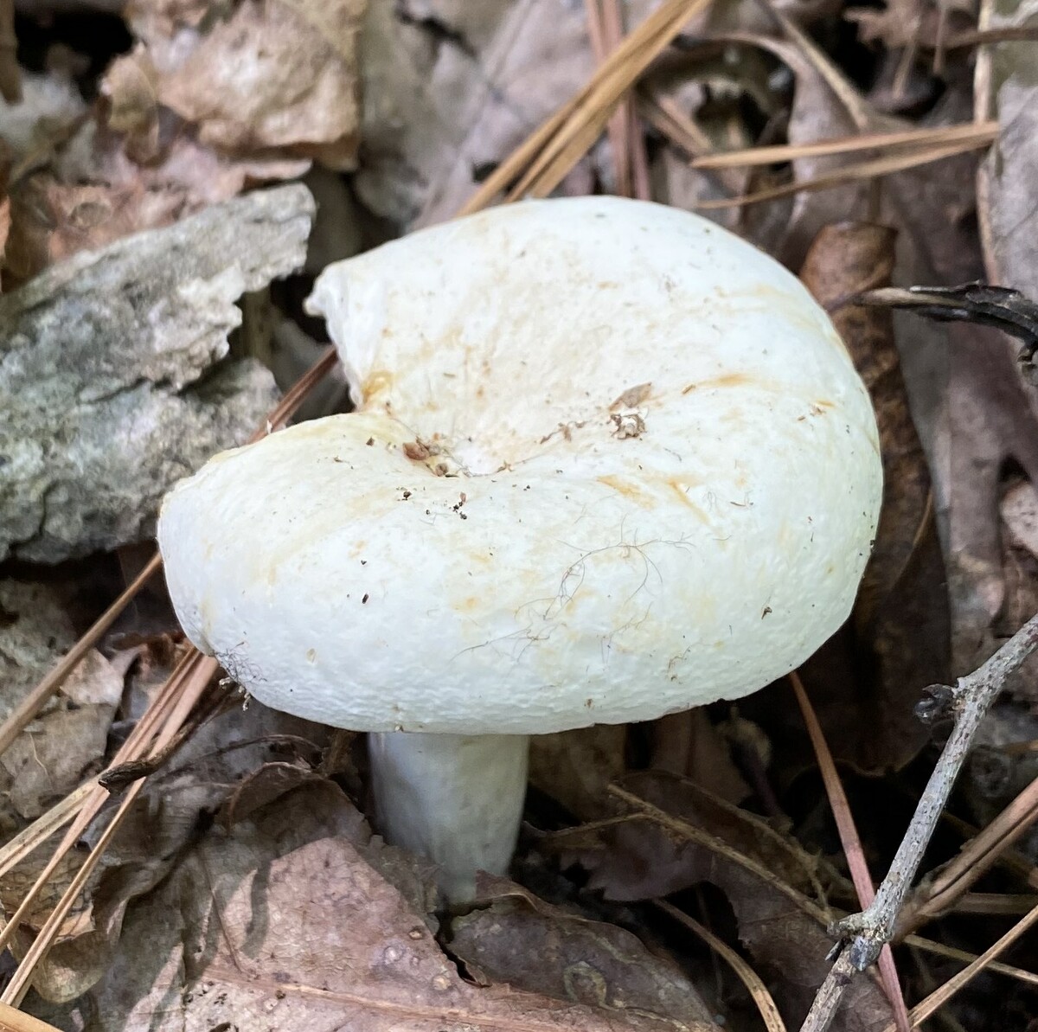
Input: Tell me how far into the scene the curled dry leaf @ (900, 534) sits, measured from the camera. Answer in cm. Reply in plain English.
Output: Close to 20.9 centimeters.
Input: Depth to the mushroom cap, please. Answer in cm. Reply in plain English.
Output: Somewhere near 16.1 centimeters.
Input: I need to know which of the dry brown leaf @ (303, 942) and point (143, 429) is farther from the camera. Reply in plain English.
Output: Point (143, 429).
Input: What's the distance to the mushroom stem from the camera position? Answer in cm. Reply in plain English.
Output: The camera is 19.1 centimeters from the mushroom stem.
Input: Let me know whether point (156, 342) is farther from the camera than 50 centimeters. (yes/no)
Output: No.
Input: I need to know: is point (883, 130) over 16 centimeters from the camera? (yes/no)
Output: Yes.
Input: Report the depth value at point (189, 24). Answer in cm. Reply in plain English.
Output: The depth is 24.3 centimeters.
